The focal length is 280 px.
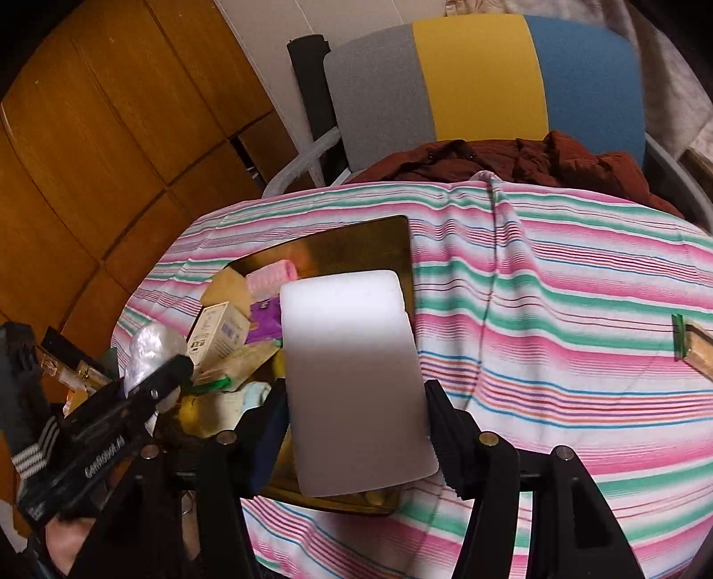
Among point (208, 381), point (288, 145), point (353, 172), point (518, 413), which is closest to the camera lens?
point (518, 413)

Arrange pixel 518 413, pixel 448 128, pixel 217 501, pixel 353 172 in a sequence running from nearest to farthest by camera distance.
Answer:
pixel 217 501
pixel 518 413
pixel 448 128
pixel 353 172

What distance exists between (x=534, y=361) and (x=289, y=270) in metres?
0.30

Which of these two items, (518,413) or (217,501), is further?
(518,413)

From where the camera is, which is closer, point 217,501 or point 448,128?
point 217,501

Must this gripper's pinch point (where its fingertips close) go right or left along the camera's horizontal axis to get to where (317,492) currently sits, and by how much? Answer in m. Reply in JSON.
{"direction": "left", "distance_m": 0.019}

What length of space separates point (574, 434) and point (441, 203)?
334 mm

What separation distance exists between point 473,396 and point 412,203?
28.9 cm

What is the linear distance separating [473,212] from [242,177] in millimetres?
1143

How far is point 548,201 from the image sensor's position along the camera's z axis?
0.29m

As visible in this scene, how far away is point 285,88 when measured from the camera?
1.02 metres

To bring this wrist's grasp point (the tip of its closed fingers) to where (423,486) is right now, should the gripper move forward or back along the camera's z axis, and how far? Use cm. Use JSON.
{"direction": "forward", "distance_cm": 3.7}

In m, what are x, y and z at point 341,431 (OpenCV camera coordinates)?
(-0.006, 0.054, 0.116)

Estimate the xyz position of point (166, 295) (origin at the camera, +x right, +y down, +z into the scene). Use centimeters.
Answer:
(-44.0, -4.0, 53.3)

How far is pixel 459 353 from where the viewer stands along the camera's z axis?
0.21m

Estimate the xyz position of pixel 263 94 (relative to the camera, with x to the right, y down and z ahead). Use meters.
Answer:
(-0.481, -1.149, 1.044)

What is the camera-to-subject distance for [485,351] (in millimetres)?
210

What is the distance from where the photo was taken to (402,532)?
149 mm

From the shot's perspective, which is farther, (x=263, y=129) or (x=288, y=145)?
(x=288, y=145)

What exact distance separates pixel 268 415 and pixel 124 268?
99.8 cm

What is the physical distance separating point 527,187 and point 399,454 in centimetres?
40.9

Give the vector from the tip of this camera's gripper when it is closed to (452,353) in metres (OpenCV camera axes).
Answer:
(0.081, -0.002, 0.091)

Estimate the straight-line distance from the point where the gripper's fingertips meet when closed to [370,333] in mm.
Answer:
27

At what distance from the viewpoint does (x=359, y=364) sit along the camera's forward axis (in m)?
0.12

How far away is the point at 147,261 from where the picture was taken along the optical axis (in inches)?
30.57

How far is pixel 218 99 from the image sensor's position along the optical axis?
33.22 inches

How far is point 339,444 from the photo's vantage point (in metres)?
0.12
